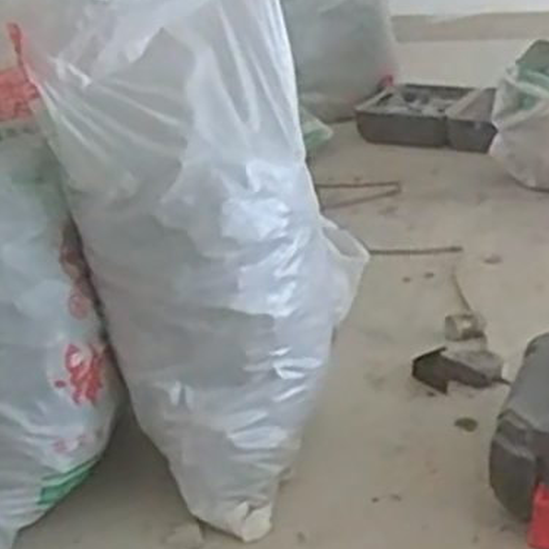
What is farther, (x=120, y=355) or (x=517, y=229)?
(x=517, y=229)

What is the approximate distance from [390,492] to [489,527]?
4.79 inches

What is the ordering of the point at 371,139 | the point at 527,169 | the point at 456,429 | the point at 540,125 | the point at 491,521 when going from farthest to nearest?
the point at 371,139, the point at 527,169, the point at 540,125, the point at 456,429, the point at 491,521

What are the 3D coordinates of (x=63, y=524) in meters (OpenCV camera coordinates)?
(-0.240, 0.285, 1.144)

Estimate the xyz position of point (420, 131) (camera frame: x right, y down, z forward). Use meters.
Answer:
(0.343, -0.338, 2.405)

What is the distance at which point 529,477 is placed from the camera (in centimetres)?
107.2

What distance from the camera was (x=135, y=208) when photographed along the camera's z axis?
108.8 centimetres

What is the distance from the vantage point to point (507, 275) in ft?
5.70

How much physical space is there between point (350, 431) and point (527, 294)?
50.4 cm

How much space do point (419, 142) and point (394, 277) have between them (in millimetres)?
684

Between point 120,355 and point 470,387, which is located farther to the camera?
point 470,387

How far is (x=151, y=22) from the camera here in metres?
1.16

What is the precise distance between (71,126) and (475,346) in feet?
2.30

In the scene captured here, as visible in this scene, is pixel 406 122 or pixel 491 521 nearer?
pixel 491 521

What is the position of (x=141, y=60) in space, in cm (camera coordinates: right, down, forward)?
(-15.5, -24.9, 116.7)

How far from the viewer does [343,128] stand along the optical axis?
250.5 centimetres

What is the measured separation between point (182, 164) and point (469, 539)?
51.4cm

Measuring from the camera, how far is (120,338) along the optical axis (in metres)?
1.18

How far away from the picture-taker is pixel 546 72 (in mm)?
2036

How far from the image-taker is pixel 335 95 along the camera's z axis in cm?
255.0

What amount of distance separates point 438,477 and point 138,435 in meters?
0.36

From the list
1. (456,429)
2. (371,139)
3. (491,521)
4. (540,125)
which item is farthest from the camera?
(371,139)

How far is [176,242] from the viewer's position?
1125 mm
